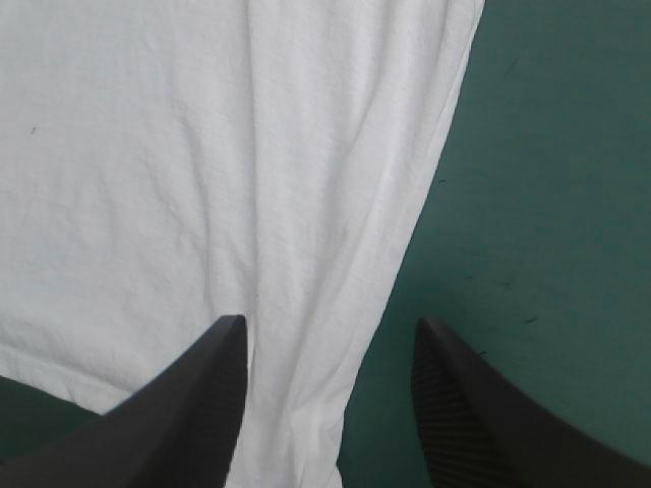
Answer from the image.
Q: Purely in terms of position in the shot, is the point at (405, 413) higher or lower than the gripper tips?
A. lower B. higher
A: A
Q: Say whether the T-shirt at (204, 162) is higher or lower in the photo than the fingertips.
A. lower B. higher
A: B
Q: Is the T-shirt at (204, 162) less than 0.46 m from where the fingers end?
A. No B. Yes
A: B
